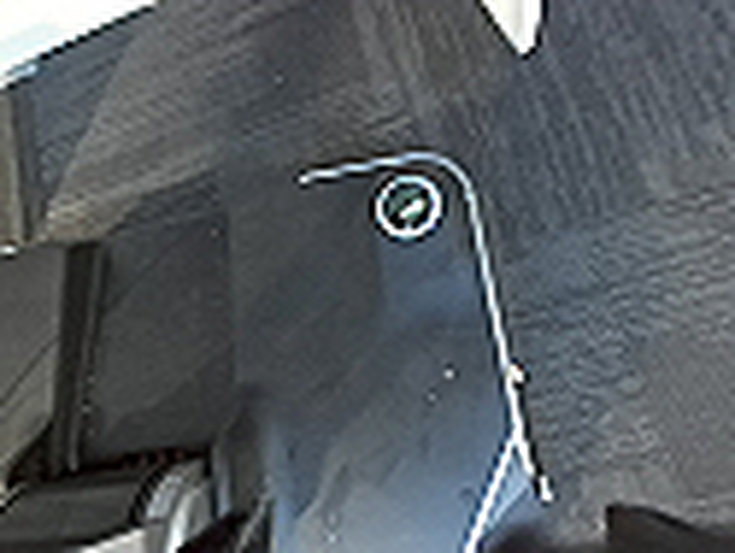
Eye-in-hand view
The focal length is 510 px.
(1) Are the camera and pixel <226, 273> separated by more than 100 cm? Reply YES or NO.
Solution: NO
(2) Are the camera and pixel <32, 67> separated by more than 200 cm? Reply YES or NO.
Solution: NO
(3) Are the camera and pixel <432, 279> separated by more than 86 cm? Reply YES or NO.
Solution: NO
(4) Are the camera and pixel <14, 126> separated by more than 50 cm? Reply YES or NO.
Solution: YES
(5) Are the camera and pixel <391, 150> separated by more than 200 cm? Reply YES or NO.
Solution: NO
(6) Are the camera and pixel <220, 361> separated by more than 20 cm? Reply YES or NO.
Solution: YES
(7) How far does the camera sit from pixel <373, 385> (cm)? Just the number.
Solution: 42.0
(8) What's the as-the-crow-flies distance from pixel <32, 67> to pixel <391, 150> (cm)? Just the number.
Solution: 70.3
